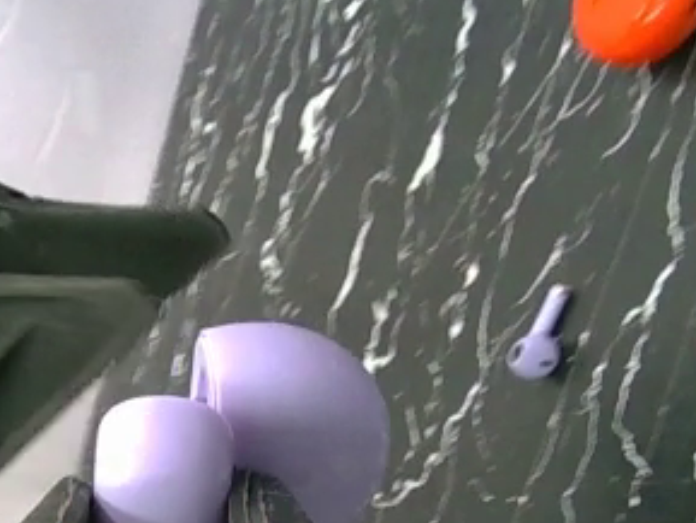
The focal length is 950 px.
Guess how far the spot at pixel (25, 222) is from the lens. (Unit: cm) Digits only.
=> 30.9
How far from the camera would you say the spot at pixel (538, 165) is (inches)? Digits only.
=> 14.5
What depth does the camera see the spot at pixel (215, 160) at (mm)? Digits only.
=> 659
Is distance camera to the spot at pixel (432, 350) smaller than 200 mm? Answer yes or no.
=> no
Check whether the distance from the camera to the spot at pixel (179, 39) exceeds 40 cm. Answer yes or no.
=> yes
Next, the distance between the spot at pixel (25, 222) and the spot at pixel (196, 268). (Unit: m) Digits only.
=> 0.060
